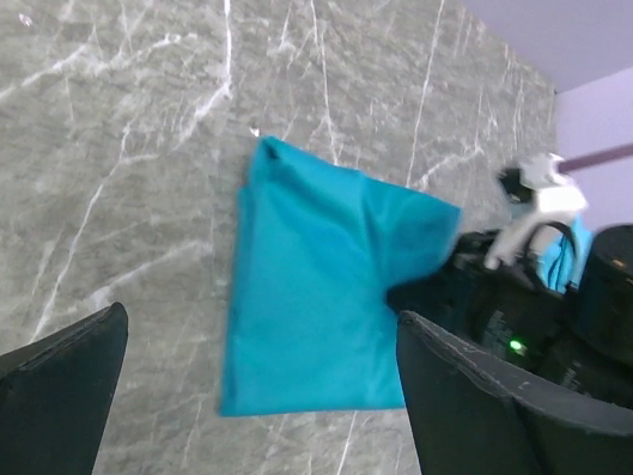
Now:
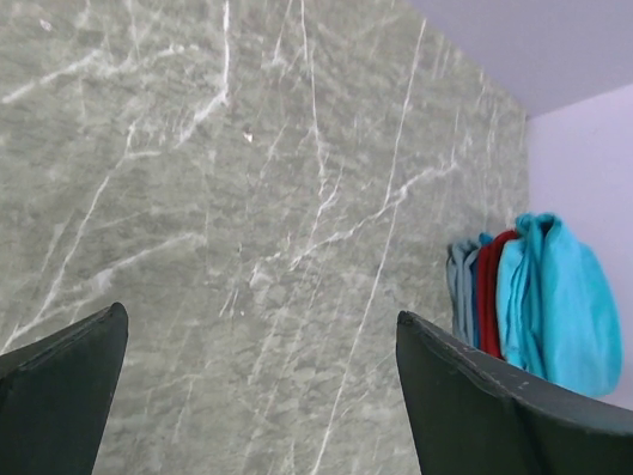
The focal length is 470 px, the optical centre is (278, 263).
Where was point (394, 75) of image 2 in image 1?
[412, 55]
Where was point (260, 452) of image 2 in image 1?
[275, 471]
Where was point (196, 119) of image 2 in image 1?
[197, 115]
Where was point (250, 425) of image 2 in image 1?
[264, 443]
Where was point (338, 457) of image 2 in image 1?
[358, 470]
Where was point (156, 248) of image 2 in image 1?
[156, 260]
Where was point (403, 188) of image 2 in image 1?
[424, 178]
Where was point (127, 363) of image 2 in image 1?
[129, 385]
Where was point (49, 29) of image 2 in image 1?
[29, 24]
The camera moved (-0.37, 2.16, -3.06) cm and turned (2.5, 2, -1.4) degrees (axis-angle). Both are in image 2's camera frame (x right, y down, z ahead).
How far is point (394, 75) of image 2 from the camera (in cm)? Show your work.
Match in image 1: (412, 55)
Lens distortion: small
Corrected for the turn = (412, 55) rotated by (-2.5, -2, 1.4) degrees = (397, 84)
Parallax in y = 84 - 75 = 9 px, too small to triangulate
Depth by eye ≈ 58.6 cm
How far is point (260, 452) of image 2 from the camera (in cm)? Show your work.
Match in image 1: (275, 471)
Lens distortion: small
Corrected for the turn = (275, 471) rotated by (-2.5, -2, 1.4) degrees = (253, 496)
Parallax in y = 496 - 452 = 44 px
Pixels from centre = 496 - 263 = 233 px
Depth = (focal length × move down - pixels from centre × move ahead) / parallax = (470 × 2.16 - 233 × (-3.06)) / 44 = (1015.2 - (-712.98)) / 44 = 1728.18 / 44 = 39.3 cm
